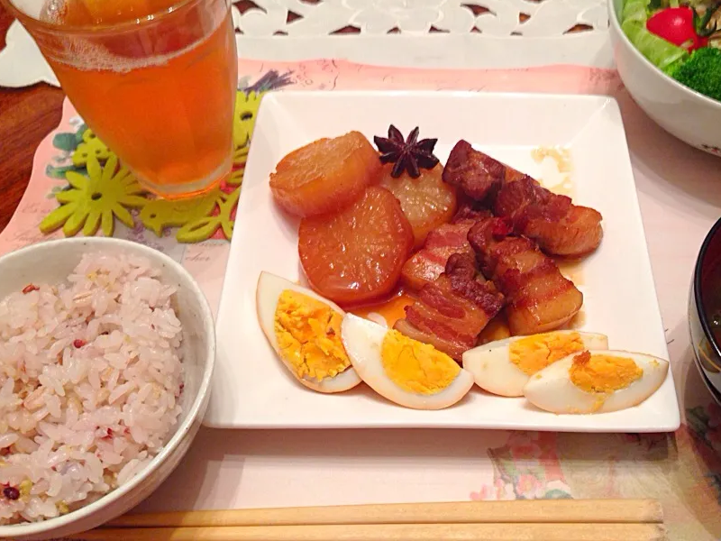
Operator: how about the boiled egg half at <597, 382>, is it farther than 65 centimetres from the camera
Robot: no
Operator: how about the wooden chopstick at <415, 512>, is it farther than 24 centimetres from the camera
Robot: yes
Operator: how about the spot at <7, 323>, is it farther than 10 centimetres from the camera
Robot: yes
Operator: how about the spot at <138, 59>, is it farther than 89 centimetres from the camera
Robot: no
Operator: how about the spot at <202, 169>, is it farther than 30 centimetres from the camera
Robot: yes
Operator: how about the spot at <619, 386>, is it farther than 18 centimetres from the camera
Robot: yes
